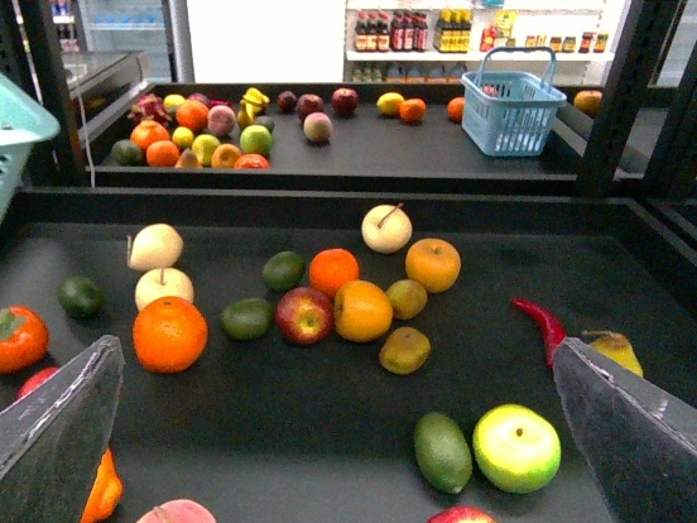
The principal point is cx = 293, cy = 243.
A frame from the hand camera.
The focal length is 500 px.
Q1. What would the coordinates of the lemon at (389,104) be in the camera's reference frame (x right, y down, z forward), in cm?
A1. 31.8, -46.0, 165.6

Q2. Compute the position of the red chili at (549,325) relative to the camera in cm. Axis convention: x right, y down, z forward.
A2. 36.4, 11.6, 70.9

